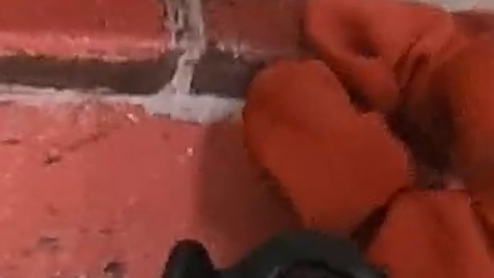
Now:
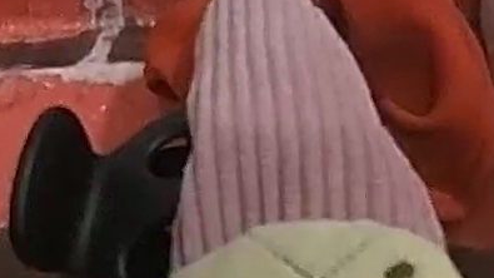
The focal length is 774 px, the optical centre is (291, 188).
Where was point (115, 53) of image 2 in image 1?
[198, 83]
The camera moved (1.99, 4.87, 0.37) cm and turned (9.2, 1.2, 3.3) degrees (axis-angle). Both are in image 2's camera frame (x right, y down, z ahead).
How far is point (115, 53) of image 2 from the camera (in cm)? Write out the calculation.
Match in image 1: (198, 83)
Lens distortion: too large to triangulate
Depth ≈ 22.8 cm
